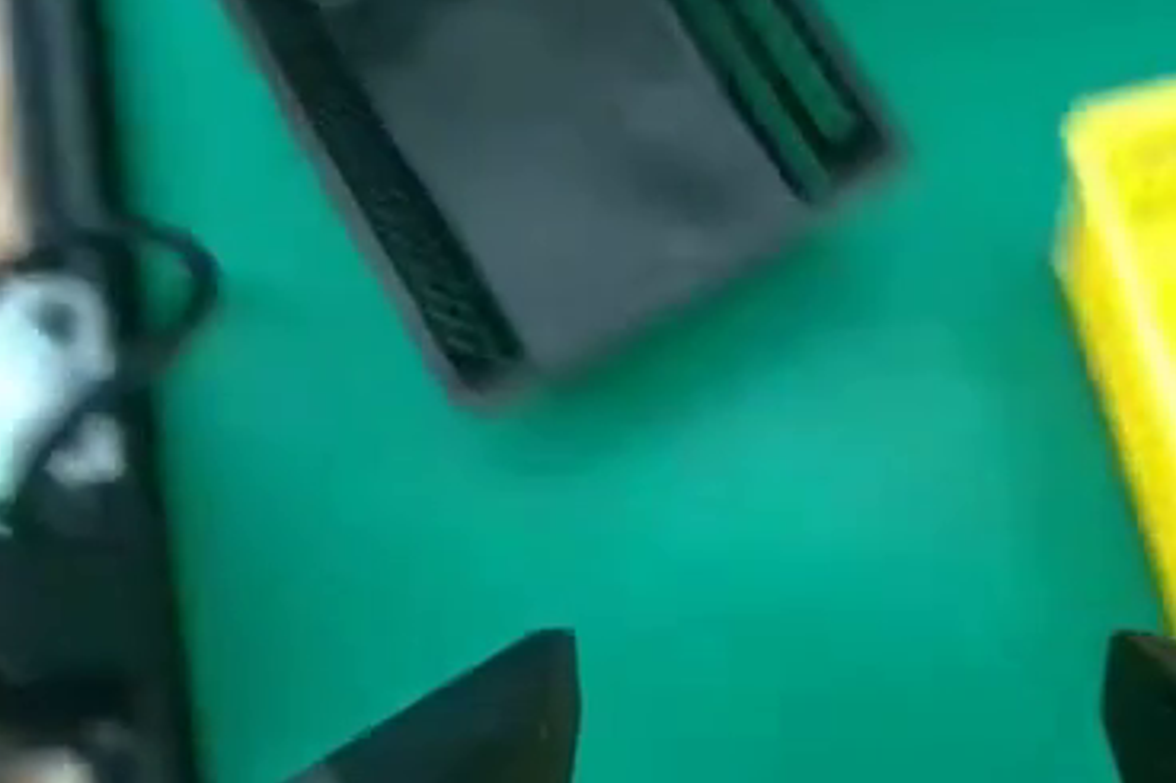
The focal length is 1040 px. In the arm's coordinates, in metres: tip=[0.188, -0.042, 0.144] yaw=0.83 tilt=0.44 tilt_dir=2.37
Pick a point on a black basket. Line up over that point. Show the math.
Black basket: at (554, 126)
Where the gripper would land: (771, 634)
Error right in the image ≈ -0.058 m
Error up in the image ≈ 0.136 m
Image right, in the arm's axes = (cos(yaw), sin(yaw)) = (cos(0.83), sin(0.83)) = (0.675, 0.738)
Image up, in the arm's axes = (-sin(yaw), cos(yaw)) = (-0.738, 0.675)
Move = error right · image right + error up · image up = -0.058 · (0.675, 0.738) + 0.136 · (-0.738, 0.675) = (-0.140, 0.049) m
Target = tip + move = (0.188, -0.042) + (-0.140, 0.049) = (0.048, 0.007) m
Distance to move = √((-0.140)² + 0.049²) = 0.148 m
Lined up already (within 0.02 m)? 0.148 ≥ 0.02, so no
